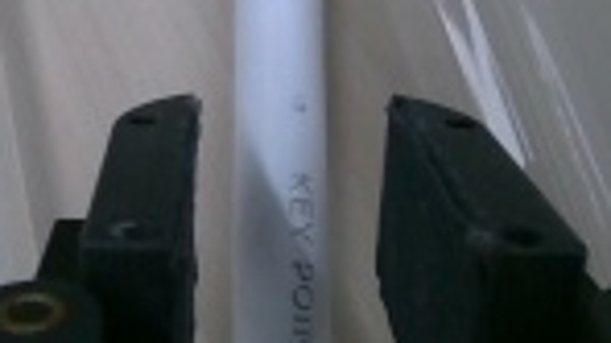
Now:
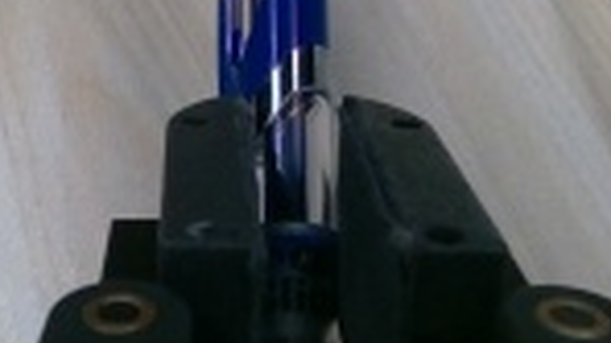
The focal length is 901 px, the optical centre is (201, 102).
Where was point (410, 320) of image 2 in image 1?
on the gripper
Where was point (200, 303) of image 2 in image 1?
on the gripper
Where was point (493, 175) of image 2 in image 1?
out of view
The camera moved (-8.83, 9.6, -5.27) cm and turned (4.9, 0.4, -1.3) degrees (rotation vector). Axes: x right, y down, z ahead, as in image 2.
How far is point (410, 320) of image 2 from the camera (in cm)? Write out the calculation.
In image 1: it moves with the camera, so can't triangulate
Depth by eye ≈ 6.8 cm
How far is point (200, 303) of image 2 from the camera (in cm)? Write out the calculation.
In image 1: it moves with the camera, so can't triangulate
Depth by eye ≈ 7.0 cm
